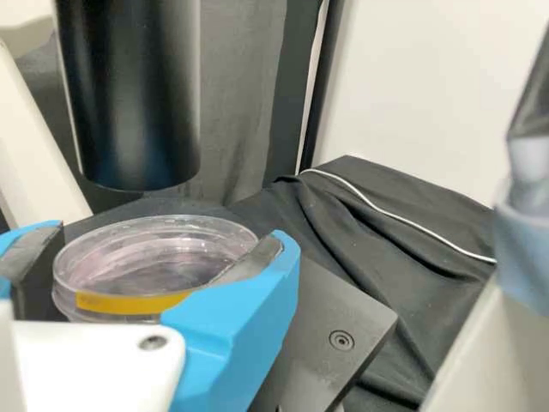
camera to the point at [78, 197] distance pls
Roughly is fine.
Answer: It's about 26 centimetres away.
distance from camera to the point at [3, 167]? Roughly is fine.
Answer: That's 23 centimetres.
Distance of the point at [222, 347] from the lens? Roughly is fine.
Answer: 7 centimetres from the camera.
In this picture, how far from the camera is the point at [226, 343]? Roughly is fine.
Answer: It's roughly 7 centimetres from the lens.
